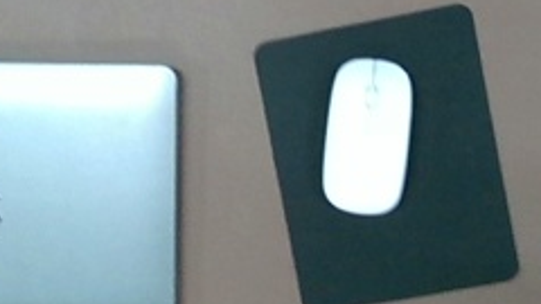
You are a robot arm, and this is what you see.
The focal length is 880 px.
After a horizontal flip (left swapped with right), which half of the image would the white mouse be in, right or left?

Left

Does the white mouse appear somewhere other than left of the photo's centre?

Yes

